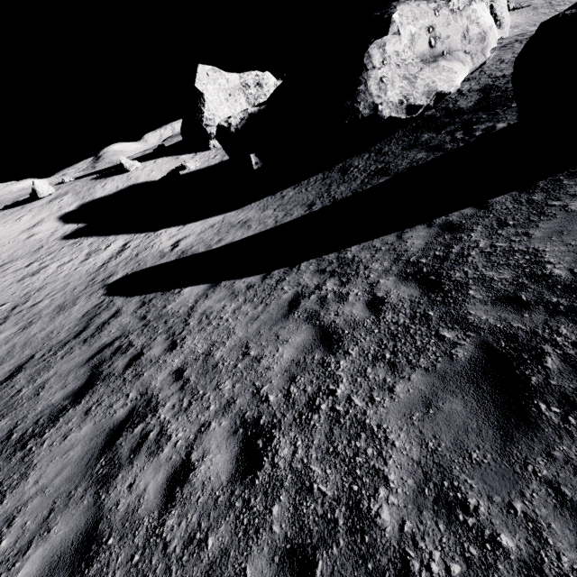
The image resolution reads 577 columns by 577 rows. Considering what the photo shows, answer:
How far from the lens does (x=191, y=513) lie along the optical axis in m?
3.27

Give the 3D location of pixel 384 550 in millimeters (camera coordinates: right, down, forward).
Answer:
(782, 2133, 2350)

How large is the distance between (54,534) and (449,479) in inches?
188

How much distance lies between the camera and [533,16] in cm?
5609

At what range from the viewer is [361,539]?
247 centimetres

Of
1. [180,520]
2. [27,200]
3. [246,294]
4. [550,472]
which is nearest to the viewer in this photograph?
[550,472]

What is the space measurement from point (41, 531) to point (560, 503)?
5752mm

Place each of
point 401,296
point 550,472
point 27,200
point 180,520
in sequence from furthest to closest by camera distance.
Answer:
point 27,200 → point 401,296 → point 180,520 → point 550,472

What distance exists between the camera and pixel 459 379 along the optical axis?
3.41 meters

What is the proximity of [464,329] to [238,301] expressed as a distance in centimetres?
541

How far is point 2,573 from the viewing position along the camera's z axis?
3.47 metres

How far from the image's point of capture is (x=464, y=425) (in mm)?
2930

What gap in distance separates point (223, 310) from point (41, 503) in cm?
471

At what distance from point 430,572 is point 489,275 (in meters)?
4.16

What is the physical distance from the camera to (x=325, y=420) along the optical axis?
144 inches

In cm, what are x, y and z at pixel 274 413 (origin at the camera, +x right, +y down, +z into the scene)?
(-20, 176, 407)

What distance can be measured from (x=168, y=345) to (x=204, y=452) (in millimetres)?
3688

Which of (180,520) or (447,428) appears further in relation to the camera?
(180,520)

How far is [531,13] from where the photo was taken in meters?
58.4

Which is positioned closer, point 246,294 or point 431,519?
point 431,519

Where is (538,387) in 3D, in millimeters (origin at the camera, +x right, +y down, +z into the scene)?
(2563, 1011, 2955)

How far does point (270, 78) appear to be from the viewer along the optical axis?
1277 inches

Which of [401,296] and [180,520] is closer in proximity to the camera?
[180,520]
